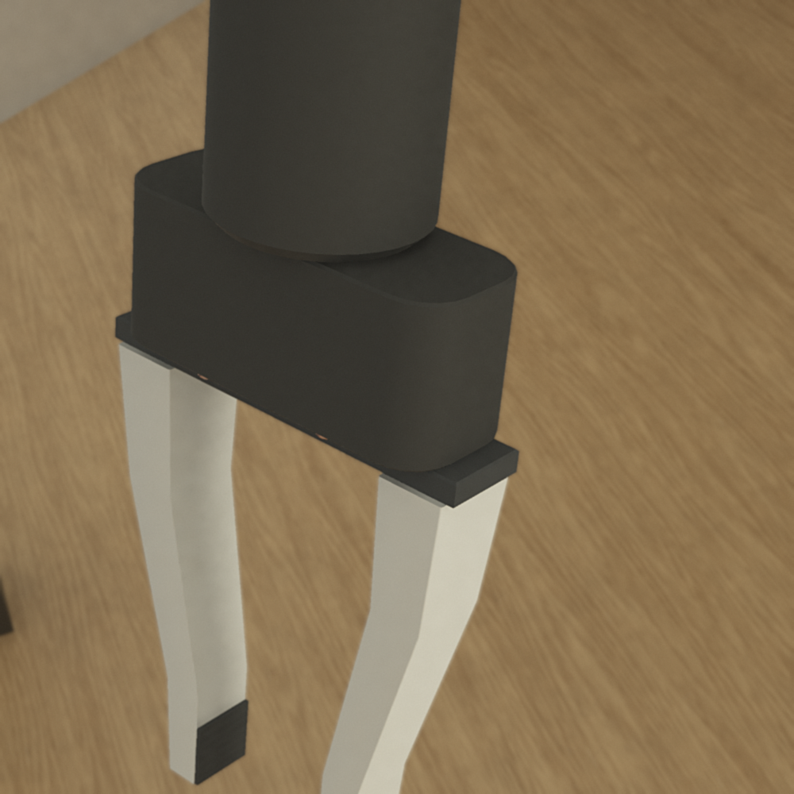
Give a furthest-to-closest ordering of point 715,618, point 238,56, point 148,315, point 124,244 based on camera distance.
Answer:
1. point 124,244
2. point 715,618
3. point 148,315
4. point 238,56

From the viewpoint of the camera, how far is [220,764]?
1.531 ft

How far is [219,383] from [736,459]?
5.900 ft

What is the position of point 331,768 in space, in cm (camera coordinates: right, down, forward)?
(-1.5, 8.4, 42.6)

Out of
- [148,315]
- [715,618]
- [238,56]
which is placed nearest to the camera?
[238,56]

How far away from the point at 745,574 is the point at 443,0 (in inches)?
66.44

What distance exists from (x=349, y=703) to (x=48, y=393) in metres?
2.08

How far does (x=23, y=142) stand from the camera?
308.3 centimetres

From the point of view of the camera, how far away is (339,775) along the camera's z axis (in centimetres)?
42.5

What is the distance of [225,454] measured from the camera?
1.445 ft

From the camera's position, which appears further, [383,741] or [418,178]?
[383,741]

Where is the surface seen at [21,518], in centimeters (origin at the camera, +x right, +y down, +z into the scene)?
(-44.3, 14.4, 222.9)

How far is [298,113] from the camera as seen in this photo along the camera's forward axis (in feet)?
1.15

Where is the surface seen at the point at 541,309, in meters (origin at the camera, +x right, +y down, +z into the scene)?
(0.188, -0.114, 2.458)

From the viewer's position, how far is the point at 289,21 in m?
0.34

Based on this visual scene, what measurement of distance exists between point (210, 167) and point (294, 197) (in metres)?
0.02

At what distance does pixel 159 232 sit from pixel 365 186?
0.06 meters

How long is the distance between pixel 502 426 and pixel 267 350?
1878mm

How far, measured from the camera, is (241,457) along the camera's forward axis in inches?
89.46

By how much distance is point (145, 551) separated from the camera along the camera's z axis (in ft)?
1.46

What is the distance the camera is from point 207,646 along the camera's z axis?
45.0 centimetres

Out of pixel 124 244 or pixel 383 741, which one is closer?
pixel 383 741

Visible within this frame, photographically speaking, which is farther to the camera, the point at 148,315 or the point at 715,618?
the point at 715,618
